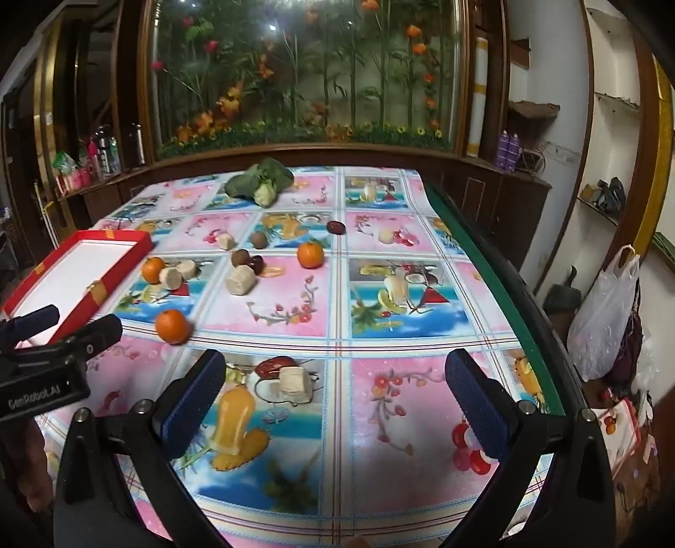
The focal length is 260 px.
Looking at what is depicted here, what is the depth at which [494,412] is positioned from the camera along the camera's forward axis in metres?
0.060

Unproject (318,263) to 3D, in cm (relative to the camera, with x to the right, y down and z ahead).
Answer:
(-1.9, -1.6, 29.8)

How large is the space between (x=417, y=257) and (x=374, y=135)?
3.635 feet

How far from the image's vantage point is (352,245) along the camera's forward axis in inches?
13.71

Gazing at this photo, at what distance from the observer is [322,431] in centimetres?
15.3

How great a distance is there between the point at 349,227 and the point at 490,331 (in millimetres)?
250

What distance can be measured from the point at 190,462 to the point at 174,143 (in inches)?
63.29

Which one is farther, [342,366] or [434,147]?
[434,147]

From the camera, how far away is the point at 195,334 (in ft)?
0.711

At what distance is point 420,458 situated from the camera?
13.3cm

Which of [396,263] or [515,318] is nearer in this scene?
[515,318]

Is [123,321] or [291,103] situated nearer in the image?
[123,321]

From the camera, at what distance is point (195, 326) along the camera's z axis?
8.86 inches

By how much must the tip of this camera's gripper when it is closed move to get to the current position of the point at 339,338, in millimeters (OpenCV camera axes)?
(3, 16, 93)

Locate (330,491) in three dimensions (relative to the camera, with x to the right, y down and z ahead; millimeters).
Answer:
(-2, 129, 118)

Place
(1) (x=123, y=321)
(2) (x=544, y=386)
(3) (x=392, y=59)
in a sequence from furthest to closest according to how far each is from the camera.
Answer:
(3) (x=392, y=59) → (1) (x=123, y=321) → (2) (x=544, y=386)

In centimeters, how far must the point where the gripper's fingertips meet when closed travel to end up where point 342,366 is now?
7.8

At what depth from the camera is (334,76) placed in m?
1.021

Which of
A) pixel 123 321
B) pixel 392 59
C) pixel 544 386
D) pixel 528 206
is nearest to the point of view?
pixel 544 386

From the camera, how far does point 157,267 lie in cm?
26.6

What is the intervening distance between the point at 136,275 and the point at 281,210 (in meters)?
0.269

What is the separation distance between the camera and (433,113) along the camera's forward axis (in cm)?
111.2

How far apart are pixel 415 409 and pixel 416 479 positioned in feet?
0.180

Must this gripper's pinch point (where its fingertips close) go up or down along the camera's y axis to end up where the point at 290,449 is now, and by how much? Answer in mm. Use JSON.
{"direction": "down", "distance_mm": 76}

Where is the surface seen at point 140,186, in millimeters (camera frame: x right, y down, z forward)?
(-1162, -545, 1163)

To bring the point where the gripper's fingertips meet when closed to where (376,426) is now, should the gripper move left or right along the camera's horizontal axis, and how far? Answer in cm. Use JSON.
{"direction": "right", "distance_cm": 2.8}

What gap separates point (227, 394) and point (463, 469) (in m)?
0.179
